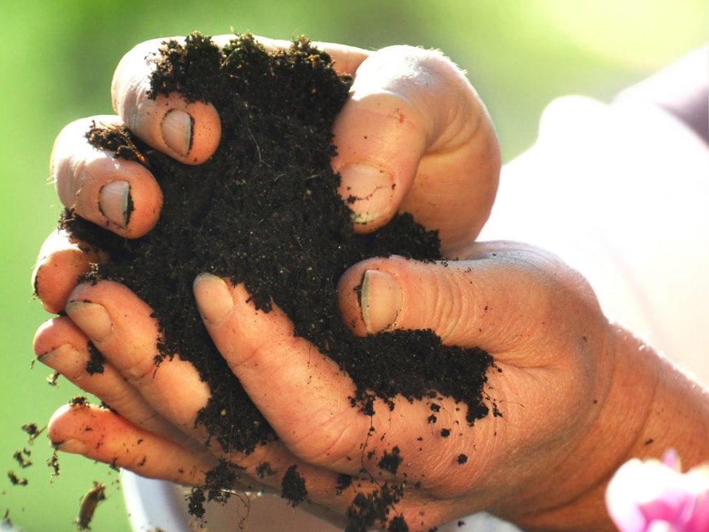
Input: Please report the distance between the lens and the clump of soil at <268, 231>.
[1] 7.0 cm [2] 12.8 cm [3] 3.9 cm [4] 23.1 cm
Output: [4] 23.1 cm
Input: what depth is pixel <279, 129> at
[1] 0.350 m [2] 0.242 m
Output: [2] 0.242 m
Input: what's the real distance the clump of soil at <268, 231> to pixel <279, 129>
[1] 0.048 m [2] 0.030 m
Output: [2] 0.030 m
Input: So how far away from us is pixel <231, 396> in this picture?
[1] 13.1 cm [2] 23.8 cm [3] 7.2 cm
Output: [2] 23.8 cm
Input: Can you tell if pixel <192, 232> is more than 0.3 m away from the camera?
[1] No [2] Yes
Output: [1] No
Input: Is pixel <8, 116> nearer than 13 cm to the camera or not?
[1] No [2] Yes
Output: [1] No
